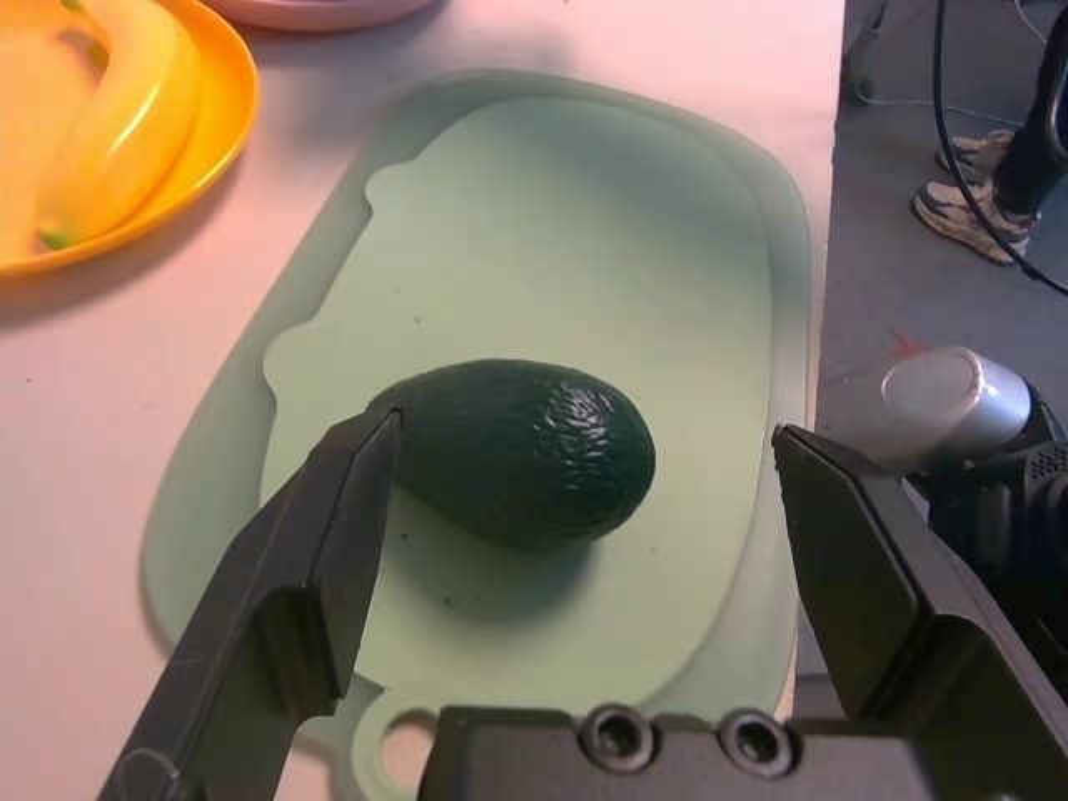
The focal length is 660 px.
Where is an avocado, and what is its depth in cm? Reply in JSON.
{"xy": [519, 448], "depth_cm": 17.9}
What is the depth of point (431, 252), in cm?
29.2
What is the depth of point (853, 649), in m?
0.093
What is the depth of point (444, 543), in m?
0.225
